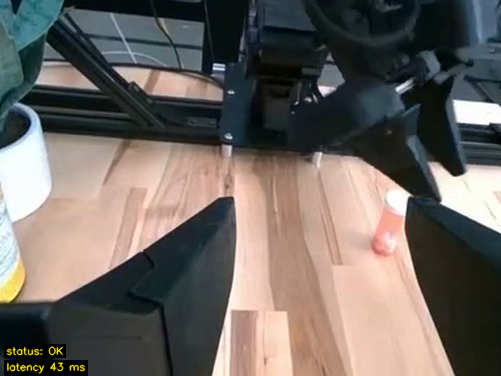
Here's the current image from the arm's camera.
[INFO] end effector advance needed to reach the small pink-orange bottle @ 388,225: 24.2 centimetres.
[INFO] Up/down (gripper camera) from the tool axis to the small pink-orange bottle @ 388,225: Down.
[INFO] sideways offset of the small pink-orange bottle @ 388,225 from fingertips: 8.2 centimetres to the right.
